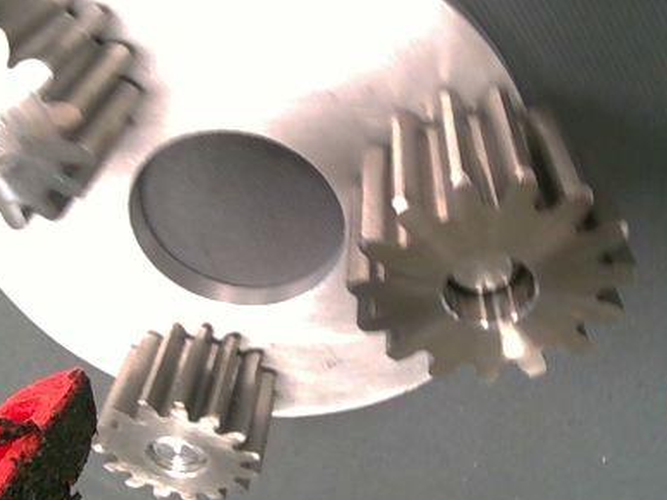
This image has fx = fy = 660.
Operator: What gripper opening do I need for the larger gear (millimetres)? Format: JSON
Robot: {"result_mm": 47}
